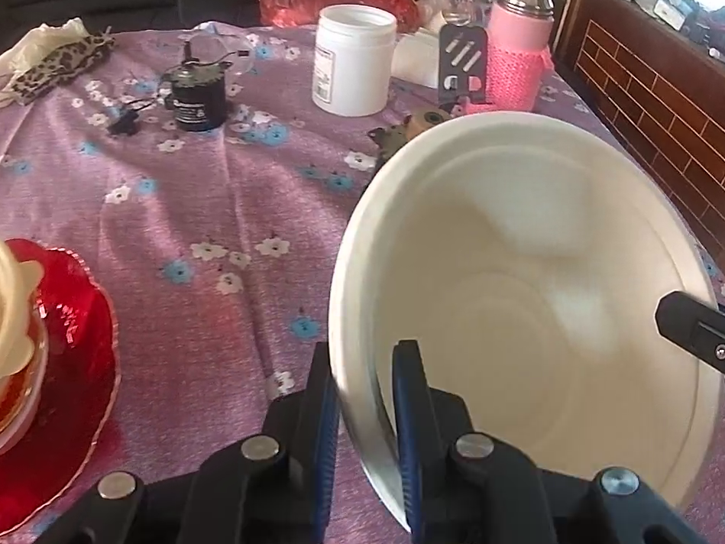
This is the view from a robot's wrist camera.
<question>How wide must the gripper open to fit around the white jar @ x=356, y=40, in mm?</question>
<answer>80mm</answer>
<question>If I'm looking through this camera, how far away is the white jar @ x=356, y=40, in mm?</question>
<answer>441mm</answer>
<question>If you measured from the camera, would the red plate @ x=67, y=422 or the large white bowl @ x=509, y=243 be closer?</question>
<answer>the large white bowl</answer>
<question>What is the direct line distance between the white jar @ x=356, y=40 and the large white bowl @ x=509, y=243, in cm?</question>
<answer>33.8cm</answer>
